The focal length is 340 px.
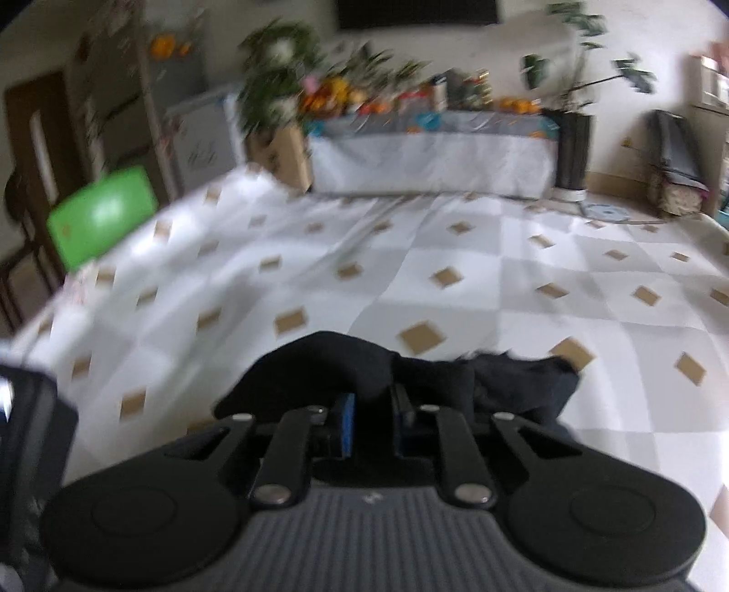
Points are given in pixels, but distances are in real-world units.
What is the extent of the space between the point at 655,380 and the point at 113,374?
2.355 ft

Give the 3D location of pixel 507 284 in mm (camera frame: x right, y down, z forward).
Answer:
(212, -47, 507)

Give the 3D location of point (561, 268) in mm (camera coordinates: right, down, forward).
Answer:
(338, -82, 540)

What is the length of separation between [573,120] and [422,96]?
77.9 cm

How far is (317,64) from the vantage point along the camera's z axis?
1502 mm

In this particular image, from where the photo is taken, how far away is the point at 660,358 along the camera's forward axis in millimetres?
294

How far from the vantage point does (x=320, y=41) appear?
1484mm

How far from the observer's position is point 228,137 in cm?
152.1

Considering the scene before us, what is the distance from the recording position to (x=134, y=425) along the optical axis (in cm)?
32.9

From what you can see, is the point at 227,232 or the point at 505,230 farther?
the point at 227,232

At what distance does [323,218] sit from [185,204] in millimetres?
374

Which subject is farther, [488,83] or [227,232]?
[488,83]

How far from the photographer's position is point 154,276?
1.977 feet

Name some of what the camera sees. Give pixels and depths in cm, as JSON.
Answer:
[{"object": "checked sheet", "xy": [455, 283], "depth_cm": 52.0}]

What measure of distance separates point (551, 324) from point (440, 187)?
1.354 m

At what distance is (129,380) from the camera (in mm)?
393

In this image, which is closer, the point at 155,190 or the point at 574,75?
the point at 574,75

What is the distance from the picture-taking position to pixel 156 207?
0.703 meters
